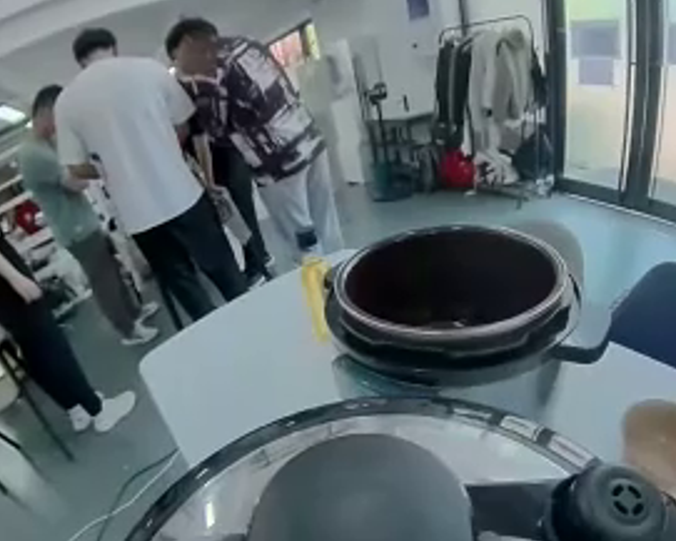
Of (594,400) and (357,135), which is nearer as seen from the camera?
(594,400)

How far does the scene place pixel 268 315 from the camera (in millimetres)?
873

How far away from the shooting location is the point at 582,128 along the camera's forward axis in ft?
10.45

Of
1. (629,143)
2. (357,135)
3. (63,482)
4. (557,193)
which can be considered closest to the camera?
(63,482)

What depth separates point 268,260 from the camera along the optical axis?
2697mm

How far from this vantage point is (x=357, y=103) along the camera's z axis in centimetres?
485.6

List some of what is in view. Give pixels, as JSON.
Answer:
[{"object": "cooker", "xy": [452, 297]}]

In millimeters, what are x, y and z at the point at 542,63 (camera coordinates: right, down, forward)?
(1842, -2010, 3182)

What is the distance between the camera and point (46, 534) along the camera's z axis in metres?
1.27

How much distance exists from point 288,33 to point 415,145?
3.29 m

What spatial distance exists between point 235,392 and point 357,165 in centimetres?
520.3

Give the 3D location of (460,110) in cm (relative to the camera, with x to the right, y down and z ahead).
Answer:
(120.6, -165.4, 372.7)

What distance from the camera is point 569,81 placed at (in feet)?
10.24

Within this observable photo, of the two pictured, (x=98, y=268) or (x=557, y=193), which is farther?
(x=557, y=193)

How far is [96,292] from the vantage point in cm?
237.4

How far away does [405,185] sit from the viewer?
15.250 ft

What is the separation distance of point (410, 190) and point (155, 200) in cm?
341.8

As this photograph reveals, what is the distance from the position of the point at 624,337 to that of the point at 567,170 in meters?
3.55
